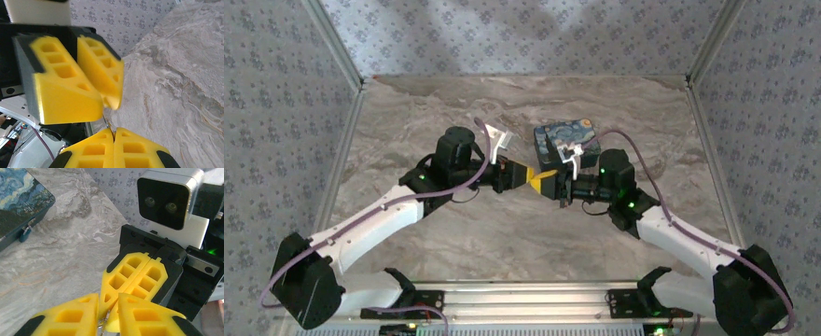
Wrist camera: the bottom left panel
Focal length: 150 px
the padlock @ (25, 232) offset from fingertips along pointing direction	205 mm
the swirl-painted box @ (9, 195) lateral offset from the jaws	left by 176 mm
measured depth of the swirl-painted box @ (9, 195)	262 mm
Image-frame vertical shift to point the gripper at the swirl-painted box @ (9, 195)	up
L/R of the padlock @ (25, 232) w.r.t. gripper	left
